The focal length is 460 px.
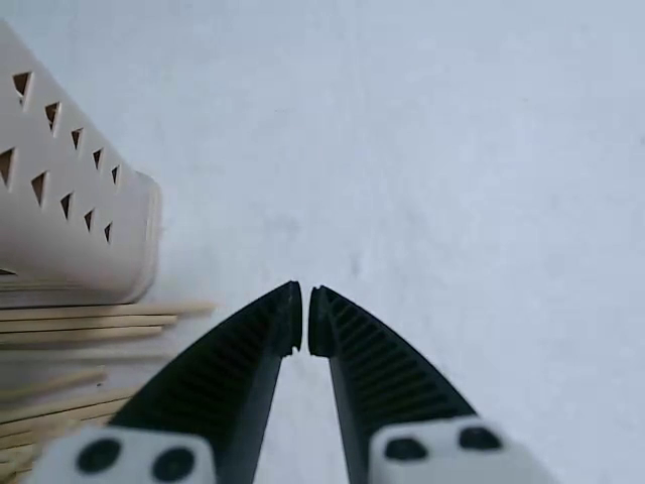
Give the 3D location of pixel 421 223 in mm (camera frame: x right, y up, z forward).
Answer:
(55, 6, 242)

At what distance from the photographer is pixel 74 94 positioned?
0.893 ft

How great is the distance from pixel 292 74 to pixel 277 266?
0.382 ft

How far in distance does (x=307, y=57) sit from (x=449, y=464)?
0.25 m

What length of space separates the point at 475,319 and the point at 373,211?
0.07 meters

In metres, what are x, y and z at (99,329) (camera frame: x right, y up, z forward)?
(-0.107, -0.046, 0.227)

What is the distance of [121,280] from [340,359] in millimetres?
147

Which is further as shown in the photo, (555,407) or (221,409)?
(555,407)

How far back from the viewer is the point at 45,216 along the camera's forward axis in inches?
5.96

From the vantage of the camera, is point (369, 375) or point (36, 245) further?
point (36, 245)

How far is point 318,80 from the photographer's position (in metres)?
0.27

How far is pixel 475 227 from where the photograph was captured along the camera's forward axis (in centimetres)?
24.0

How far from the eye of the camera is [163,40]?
281 mm

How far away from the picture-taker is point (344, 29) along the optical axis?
0.28 m

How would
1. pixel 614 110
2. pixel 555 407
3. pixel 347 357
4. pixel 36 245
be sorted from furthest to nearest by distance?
pixel 614 110 > pixel 555 407 > pixel 36 245 > pixel 347 357

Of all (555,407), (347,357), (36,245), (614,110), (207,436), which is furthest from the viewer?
(614,110)

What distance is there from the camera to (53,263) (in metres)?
0.17

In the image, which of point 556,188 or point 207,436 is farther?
point 556,188

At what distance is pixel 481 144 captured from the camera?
0.25 meters

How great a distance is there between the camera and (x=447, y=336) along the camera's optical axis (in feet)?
0.74

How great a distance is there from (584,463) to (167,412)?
20.6 centimetres

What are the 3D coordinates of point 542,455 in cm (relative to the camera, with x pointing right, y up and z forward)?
(10.3, -10.0, 20.9)
